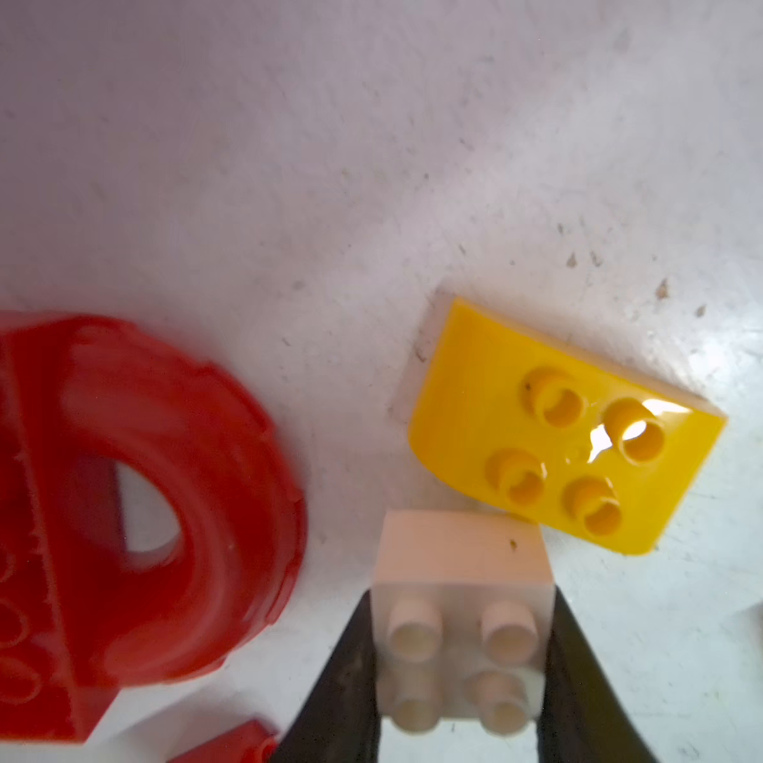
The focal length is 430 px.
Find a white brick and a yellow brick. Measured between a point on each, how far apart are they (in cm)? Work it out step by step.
White brick: pixel (461, 634), depth: about 7.8 cm
Yellow brick: pixel (553, 430), depth: about 7.8 cm
Gap in the image plane: about 3.8 cm
Depth gap = 7.8 - 7.8 = 0.0 cm
Total distance = sqrt(gap in the image plane^2 + depth gap^2) = sqrt(3.8^2 + 0.0^2) = 3.8 cm
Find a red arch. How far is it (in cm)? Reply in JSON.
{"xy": [0, 529], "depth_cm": 8.8}
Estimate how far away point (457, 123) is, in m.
0.08
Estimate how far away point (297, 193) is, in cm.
8.7
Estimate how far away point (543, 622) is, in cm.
7.6
